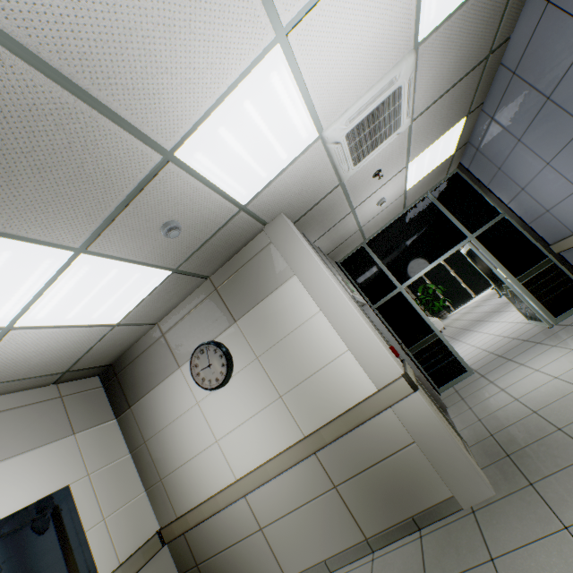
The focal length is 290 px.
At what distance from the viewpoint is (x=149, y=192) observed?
207cm

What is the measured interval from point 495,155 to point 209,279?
4.81m

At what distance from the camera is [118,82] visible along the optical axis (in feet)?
4.71

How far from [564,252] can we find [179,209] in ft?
19.6

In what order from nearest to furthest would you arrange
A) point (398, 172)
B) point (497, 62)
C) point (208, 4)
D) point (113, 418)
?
point (208, 4), point (497, 62), point (113, 418), point (398, 172)

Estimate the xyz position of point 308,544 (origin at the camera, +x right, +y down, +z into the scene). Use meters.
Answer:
(0.22, 2.61, 2.90)

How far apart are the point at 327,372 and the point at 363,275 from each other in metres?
3.62

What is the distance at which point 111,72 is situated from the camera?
1.38 meters

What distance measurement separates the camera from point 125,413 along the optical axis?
12.8ft

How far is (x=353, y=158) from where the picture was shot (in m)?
3.15

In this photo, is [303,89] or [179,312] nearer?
[303,89]

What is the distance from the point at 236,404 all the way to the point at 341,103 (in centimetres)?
323

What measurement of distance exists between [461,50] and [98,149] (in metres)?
3.35

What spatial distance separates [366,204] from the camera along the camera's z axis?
4617 mm

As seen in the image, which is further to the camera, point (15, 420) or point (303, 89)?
point (15, 420)

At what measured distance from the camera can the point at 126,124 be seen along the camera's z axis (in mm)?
1628

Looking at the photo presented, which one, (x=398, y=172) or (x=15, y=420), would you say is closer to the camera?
(x=15, y=420)

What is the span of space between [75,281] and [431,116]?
165 inches

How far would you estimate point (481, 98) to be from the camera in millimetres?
3857

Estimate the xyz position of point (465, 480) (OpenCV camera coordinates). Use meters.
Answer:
(1.54, 1.67, 2.47)

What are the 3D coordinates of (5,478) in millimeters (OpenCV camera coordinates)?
(-2704, 1850, 2760)

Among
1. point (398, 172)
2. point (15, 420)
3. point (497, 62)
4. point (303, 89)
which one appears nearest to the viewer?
point (303, 89)

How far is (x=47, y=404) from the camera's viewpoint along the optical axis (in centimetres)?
343
